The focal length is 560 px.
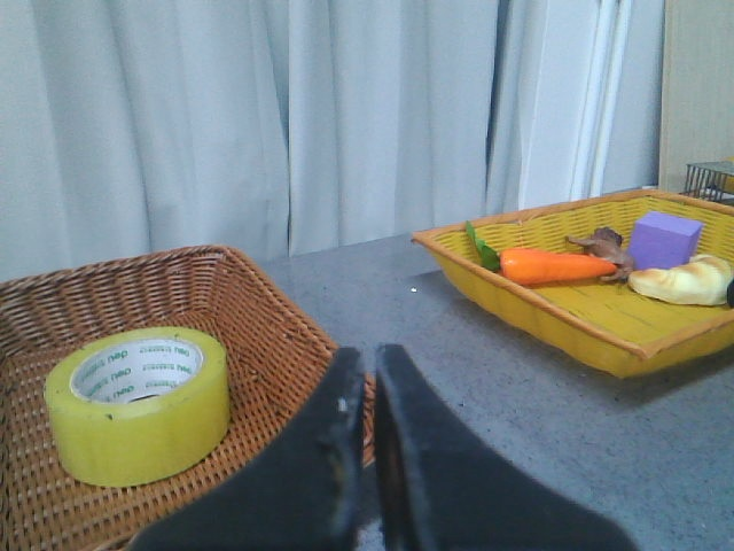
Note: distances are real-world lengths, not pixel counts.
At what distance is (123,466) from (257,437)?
88 mm

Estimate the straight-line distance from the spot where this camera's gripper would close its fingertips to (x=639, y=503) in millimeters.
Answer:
319

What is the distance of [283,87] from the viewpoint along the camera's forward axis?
2.141 ft

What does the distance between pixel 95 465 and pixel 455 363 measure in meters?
0.288

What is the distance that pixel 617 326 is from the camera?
55.3 cm

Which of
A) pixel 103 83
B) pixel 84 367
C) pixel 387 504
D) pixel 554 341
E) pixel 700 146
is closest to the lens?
pixel 387 504

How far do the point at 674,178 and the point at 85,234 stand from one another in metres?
0.952

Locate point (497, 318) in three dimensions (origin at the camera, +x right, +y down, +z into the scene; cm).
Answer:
(13.2, 6.7, 57.6)

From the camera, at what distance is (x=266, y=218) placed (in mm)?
679

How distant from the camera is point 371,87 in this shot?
0.725m

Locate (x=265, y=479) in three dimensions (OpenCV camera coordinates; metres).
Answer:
(-0.011, 0.025, 0.064)

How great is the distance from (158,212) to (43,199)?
11.6cm

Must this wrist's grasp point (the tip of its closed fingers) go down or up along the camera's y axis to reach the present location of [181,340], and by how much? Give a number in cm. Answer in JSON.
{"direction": "down", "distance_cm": 3.0}

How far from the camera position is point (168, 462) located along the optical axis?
34.8 centimetres

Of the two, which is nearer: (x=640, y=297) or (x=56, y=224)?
(x=56, y=224)

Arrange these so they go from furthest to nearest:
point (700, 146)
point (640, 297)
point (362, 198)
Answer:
1. point (700, 146)
2. point (362, 198)
3. point (640, 297)

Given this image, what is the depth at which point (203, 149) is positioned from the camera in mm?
612

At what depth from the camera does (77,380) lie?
0.368 meters

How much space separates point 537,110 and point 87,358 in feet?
2.416

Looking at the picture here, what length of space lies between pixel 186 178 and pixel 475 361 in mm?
372

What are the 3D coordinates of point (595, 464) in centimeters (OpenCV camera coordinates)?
(15.5, 14.4, 38.8)

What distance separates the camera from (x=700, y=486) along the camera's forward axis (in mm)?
371

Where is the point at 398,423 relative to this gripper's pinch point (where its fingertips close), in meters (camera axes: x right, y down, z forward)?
(0.005, -0.009, -0.036)

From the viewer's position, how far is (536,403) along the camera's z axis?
17.60 inches

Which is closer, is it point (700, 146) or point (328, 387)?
point (328, 387)

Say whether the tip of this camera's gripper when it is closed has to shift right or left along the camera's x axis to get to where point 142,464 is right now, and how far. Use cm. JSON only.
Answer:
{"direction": "left", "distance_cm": 13.4}

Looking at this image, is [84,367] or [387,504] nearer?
[387,504]
